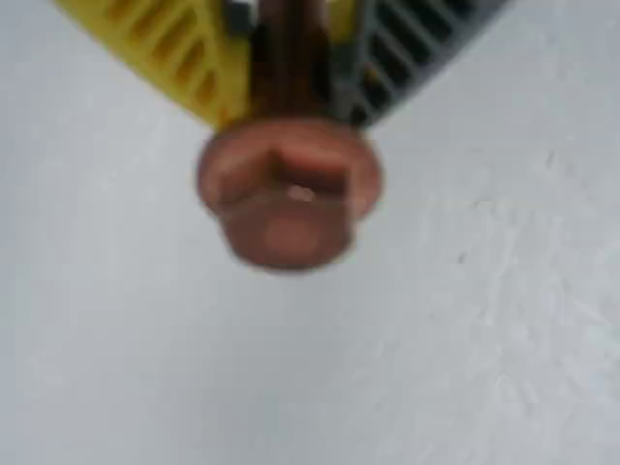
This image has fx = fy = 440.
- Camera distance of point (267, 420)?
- 24.2 centimetres
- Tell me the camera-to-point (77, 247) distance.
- 22.4 centimetres
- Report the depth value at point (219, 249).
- 24.7 centimetres
